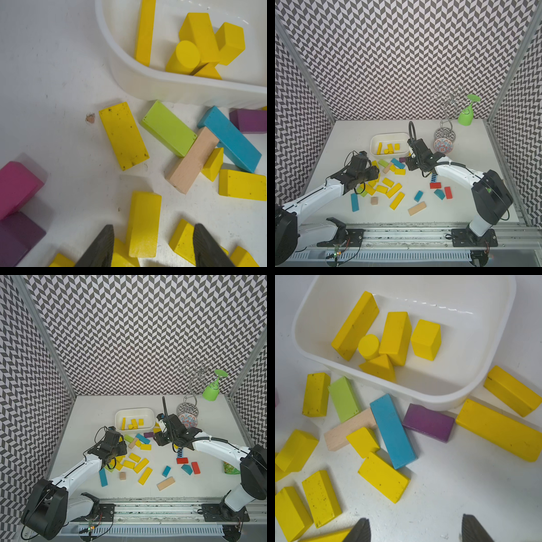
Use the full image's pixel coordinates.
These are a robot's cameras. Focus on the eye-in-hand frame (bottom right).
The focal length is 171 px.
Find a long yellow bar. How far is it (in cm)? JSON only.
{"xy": [500, 429], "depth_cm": 19.3}
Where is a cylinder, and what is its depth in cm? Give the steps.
Location: (369, 346)
Opposite edges: (365, 336), (373, 358)
Apparent size = √((373 - 365)² + (358 - 336)²) = 23 px
Real size ≈ 3.2 cm
Depth = focal length · real size / apparent size = 171 · 3.2 / 23 = 23.8 cm
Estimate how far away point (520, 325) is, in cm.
23.1
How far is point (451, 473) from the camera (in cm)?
20.7
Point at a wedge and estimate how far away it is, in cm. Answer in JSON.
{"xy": [379, 366], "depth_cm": 22.5}
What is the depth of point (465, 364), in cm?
23.1
